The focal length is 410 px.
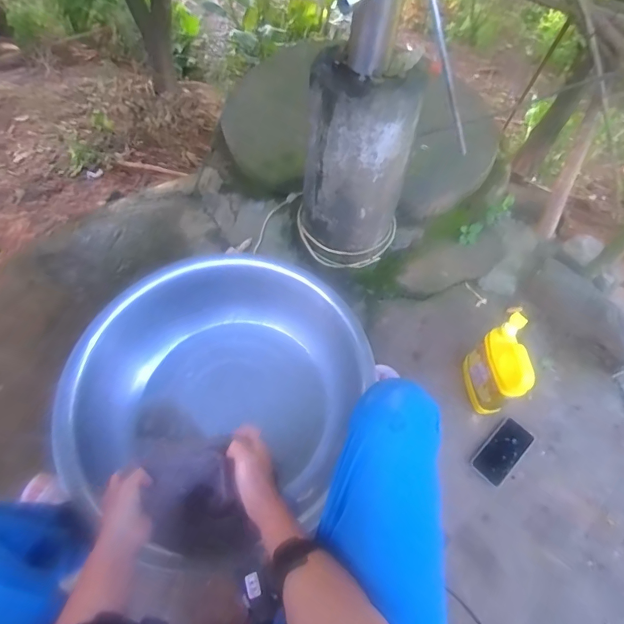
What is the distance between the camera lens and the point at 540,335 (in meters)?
1.066

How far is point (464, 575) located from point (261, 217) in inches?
39.74

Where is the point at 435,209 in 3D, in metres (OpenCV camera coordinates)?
(0.345, -0.287, 1.157)

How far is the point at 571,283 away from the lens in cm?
102.7

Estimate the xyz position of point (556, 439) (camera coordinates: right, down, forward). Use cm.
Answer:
(57.0, 29.8, 96.6)

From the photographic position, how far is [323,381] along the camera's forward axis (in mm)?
1036

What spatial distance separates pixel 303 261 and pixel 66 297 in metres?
0.658

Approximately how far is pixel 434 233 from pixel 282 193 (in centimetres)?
45.8

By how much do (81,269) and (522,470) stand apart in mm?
1248

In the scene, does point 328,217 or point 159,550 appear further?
point 328,217

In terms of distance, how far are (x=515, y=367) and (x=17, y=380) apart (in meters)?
1.179

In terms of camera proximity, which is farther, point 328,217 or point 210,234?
point 210,234

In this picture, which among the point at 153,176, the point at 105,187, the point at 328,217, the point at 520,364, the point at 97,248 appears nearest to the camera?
the point at 520,364

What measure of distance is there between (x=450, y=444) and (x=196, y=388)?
62.5cm

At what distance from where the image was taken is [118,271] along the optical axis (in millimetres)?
1178

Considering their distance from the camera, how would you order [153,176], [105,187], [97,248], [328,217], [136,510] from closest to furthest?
[136,510], [328,217], [97,248], [105,187], [153,176]

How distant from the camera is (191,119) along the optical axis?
236.9cm

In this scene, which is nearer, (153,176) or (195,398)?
(195,398)

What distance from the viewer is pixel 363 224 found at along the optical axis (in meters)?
1.012

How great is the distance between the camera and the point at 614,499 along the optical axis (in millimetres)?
902

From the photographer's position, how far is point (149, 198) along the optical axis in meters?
1.350

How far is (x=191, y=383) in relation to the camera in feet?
3.382

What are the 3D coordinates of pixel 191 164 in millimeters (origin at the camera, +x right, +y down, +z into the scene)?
(-642, -786, 2201)
